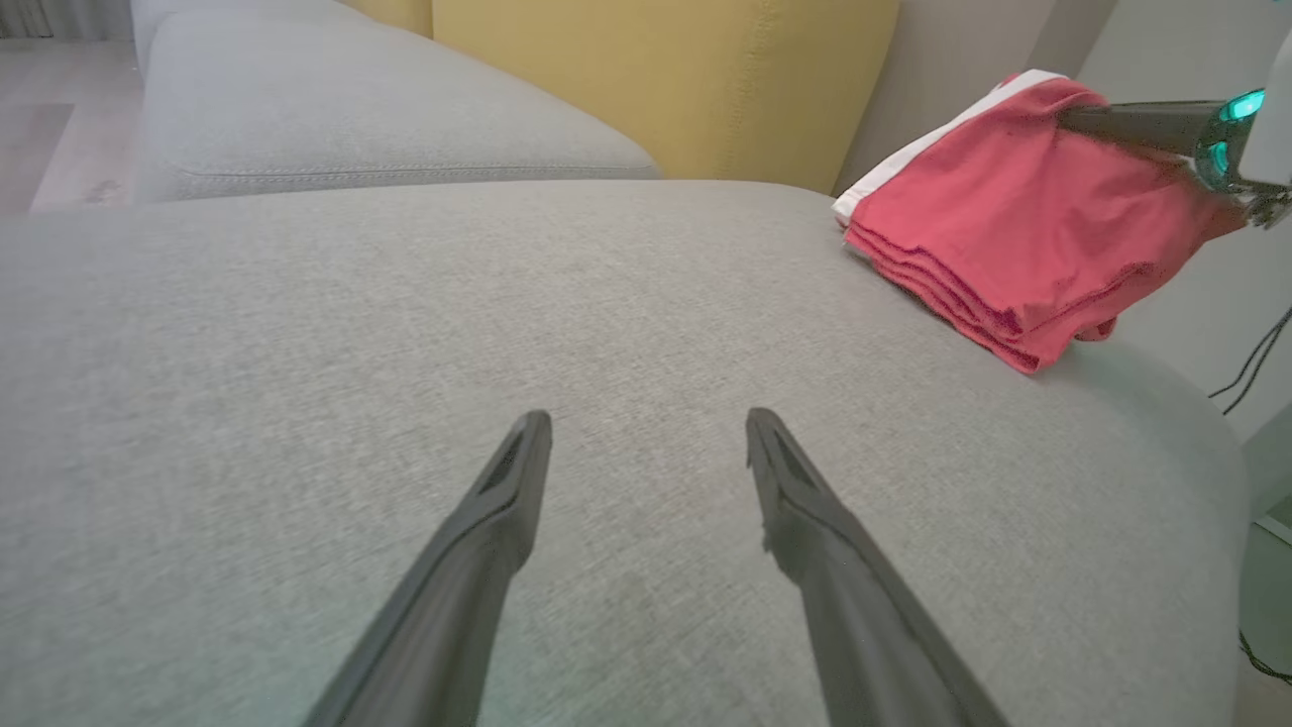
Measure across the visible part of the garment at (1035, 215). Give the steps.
Real size: about 15.3 cm
Opposite edges: (955, 117), (1118, 316)
Size in pixels = sqrt((1118 - 955)^2 + (316 - 117)^2) = 257 px
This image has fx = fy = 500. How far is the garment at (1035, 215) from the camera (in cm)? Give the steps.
Depth = focal length * real size / size in pixels = 500 * 15.3 / 257 = 29.8 cm
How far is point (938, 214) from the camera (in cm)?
31.1
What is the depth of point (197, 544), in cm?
10.4
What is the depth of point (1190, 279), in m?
0.72
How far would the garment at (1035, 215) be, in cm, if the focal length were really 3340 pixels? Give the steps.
Depth = focal length * real size / size in pixels = 3340 * 15.3 / 257 = 198.8 cm
